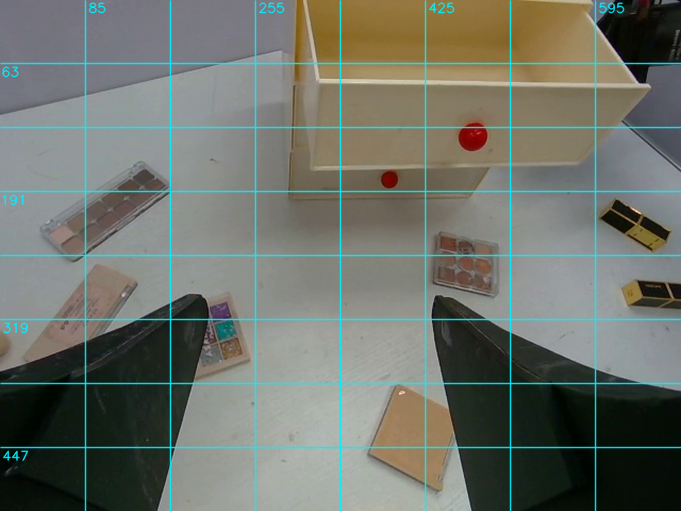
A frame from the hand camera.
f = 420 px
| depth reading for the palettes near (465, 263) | 46.7 cm |
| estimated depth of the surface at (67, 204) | 45.3 cm |
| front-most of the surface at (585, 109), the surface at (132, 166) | the surface at (585, 109) |
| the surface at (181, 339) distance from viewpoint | 12.8 cm |
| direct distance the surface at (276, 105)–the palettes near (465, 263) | 32.6 cm |
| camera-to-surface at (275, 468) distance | 34.9 cm |
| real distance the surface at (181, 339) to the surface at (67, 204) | 41.5 cm |
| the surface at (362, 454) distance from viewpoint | 36.2 cm |
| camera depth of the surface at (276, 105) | 56.8 cm |
